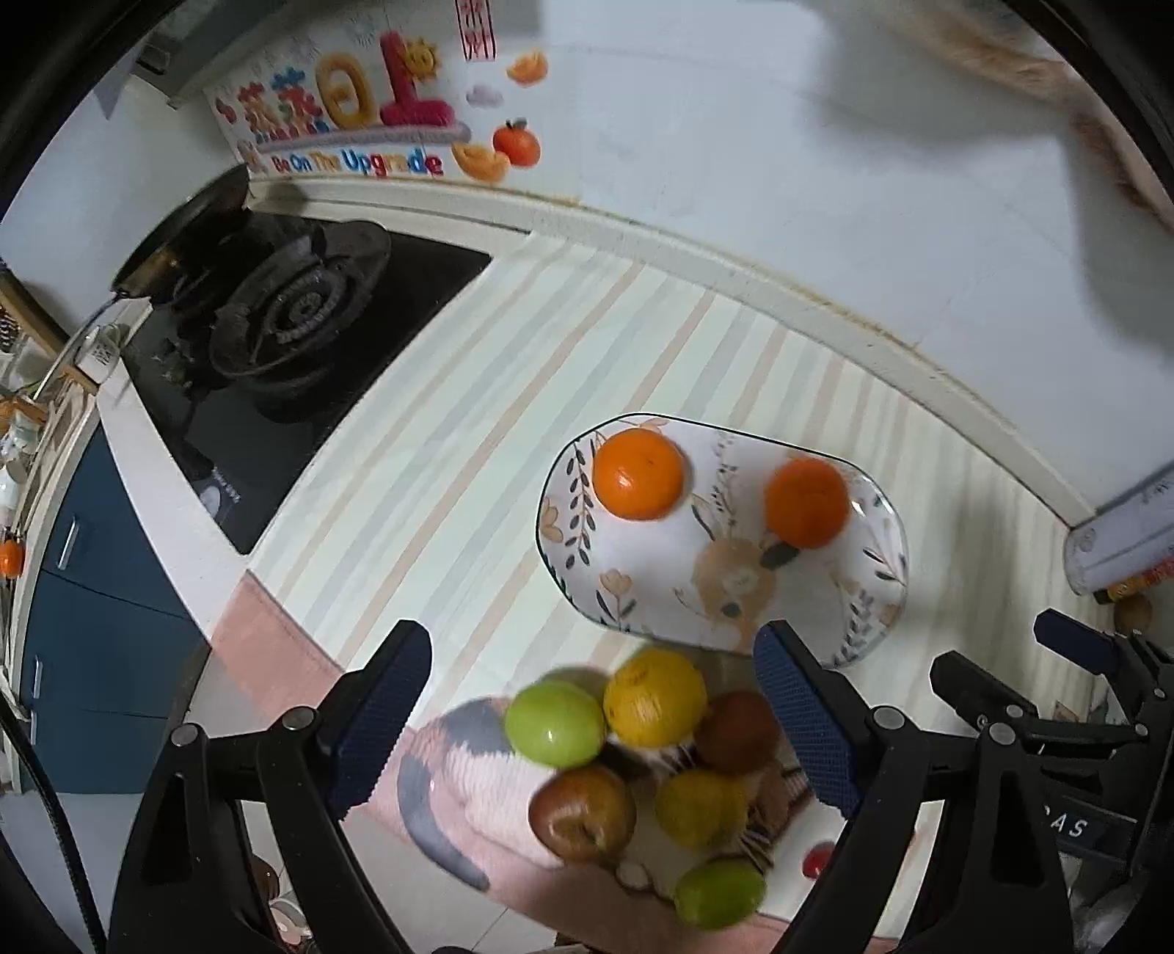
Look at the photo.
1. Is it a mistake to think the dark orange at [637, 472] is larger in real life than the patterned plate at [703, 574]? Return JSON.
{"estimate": "yes"}
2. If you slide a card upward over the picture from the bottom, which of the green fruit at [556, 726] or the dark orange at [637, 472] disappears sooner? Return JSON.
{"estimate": "the green fruit"}
